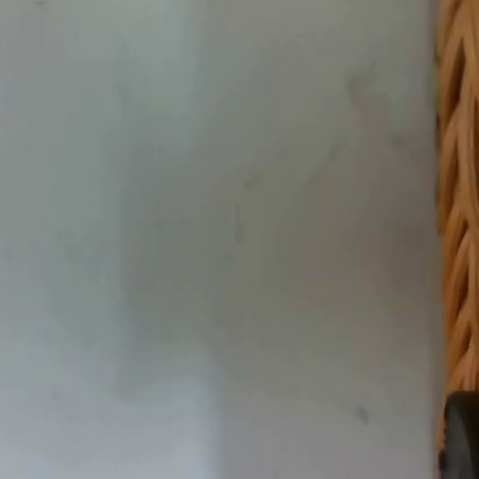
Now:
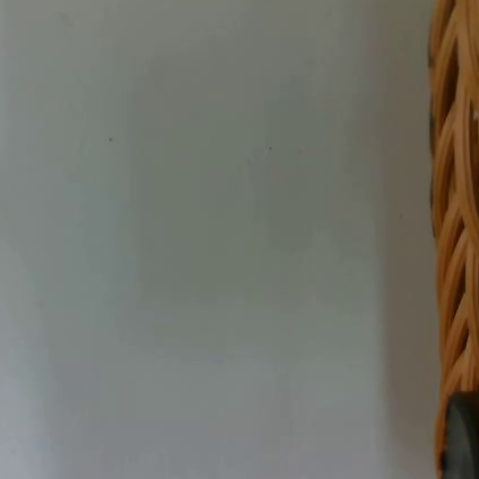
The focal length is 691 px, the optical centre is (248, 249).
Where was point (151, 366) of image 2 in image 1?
out of view
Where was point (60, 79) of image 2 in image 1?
out of view
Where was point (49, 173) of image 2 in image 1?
out of view
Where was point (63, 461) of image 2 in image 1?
out of view
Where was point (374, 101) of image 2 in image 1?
out of view
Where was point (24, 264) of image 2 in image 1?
out of view
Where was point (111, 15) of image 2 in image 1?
out of view
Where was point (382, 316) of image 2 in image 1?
out of view
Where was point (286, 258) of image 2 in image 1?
out of view
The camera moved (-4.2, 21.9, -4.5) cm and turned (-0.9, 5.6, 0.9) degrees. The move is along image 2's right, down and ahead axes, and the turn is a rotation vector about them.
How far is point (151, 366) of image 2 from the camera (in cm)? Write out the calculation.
Match in image 1: out of view, so can't triangulate
Depth ≈ 20.2 cm
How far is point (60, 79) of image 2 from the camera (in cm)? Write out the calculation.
Match in image 1: out of view, so can't triangulate
Depth ≈ 18.2 cm
